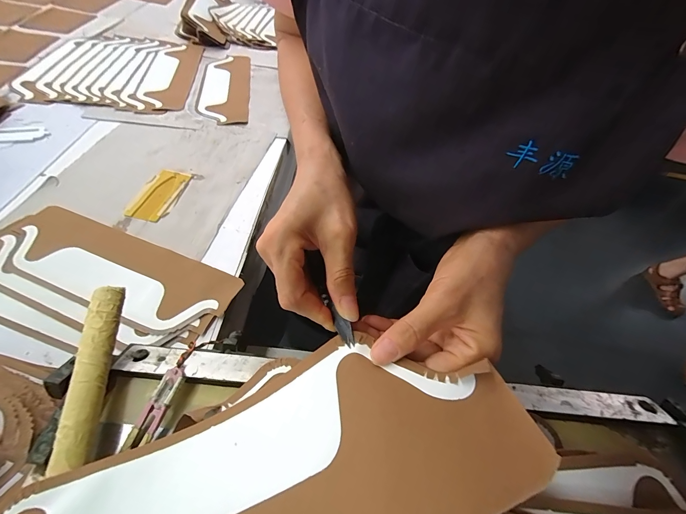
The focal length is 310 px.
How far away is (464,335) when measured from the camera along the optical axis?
0.201 metres

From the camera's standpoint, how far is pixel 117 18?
116.7 cm

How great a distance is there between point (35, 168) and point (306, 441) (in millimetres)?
815

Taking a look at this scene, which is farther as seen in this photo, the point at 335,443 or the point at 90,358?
the point at 90,358

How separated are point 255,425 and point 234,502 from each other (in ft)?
0.150

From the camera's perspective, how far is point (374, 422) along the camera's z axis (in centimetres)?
19.4

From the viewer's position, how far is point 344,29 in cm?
19.6

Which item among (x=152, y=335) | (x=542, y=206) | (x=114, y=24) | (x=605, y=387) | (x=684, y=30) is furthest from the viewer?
(x=605, y=387)

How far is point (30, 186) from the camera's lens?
24.19 inches

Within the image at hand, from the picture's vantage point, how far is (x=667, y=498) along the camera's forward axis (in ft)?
0.812

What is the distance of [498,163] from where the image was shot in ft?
0.648

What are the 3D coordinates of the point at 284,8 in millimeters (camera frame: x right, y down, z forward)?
(-56, -237, 296)

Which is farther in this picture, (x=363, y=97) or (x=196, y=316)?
(x=196, y=316)

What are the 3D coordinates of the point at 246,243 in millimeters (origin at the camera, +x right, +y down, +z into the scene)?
(-176, -25, 569)

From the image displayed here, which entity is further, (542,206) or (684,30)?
(542,206)

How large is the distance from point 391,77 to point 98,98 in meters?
0.982

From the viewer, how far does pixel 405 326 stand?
199 mm

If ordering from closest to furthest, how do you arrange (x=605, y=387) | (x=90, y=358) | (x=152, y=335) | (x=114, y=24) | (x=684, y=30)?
(x=684, y=30), (x=90, y=358), (x=152, y=335), (x=114, y=24), (x=605, y=387)

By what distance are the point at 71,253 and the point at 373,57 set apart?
0.600 metres

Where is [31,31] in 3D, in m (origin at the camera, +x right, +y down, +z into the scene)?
(-1.046, -0.759, 1.045)

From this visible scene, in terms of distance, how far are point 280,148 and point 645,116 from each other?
0.701 m

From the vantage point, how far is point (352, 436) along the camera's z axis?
0.647 ft

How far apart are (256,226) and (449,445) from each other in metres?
0.512
